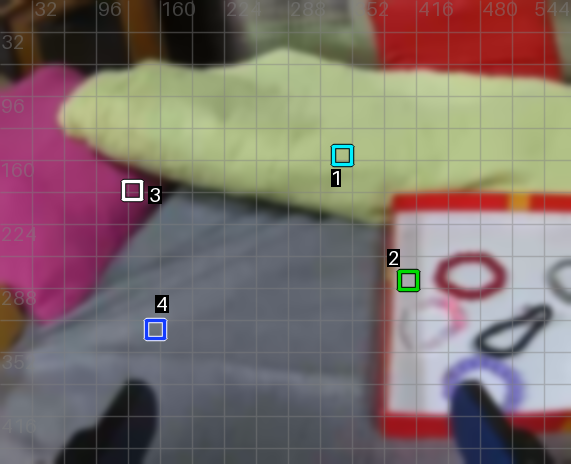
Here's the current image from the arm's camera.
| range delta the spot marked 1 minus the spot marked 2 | 7.1 centimeters |
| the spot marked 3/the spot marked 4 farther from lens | the spot marked 3 |
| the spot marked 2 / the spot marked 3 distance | 35.0 centimeters |
